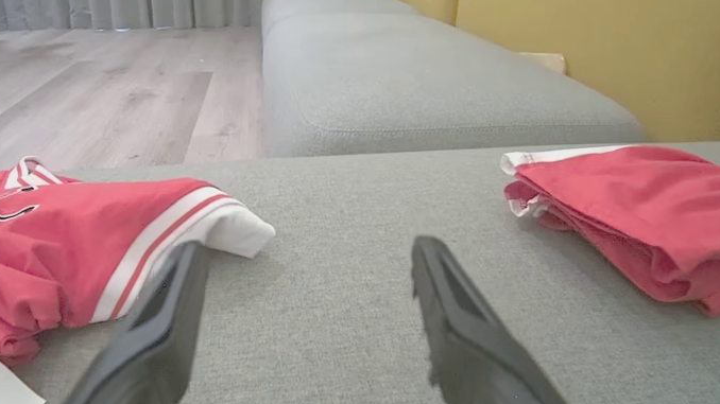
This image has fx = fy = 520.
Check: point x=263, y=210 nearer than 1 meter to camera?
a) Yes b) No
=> a
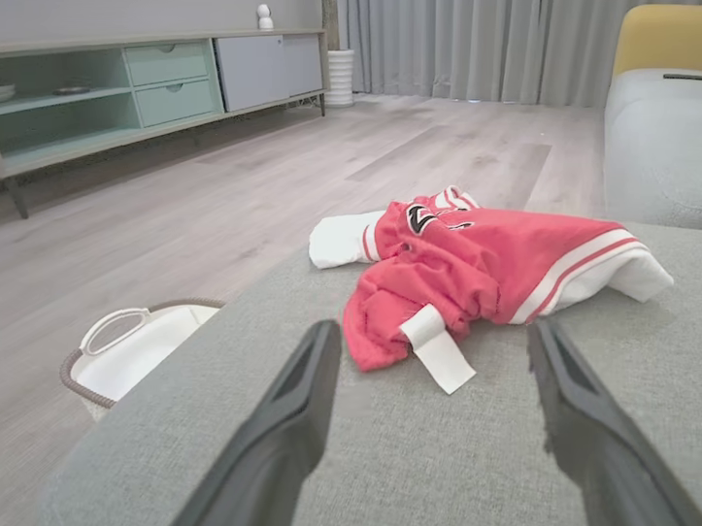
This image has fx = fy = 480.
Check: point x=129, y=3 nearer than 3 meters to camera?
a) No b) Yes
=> b
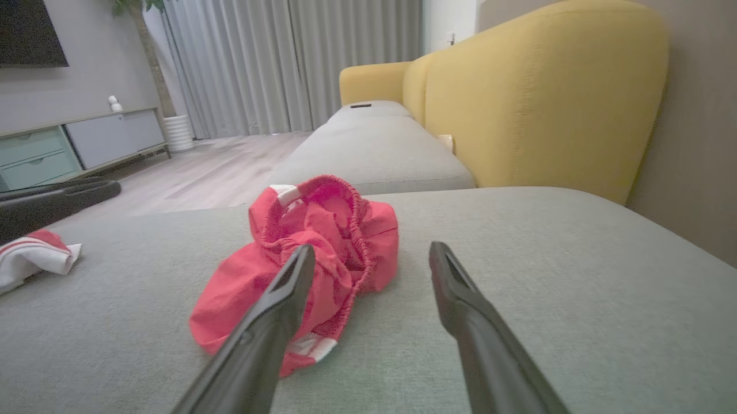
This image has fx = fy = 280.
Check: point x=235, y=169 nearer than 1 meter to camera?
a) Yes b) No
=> b
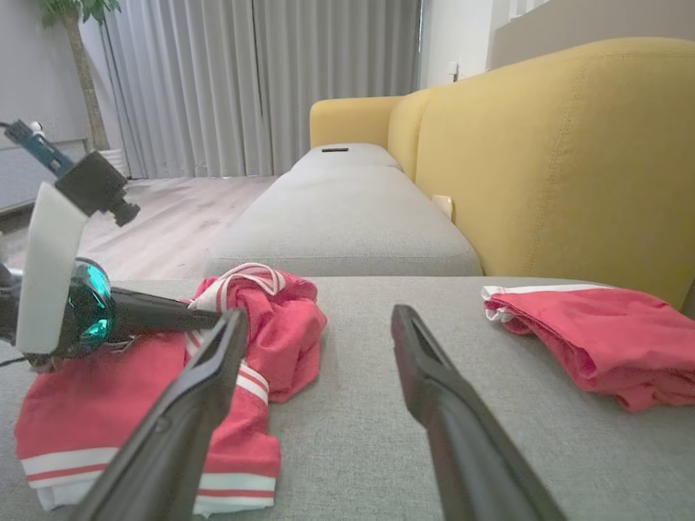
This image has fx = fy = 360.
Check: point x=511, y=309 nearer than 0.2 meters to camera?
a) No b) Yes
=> a
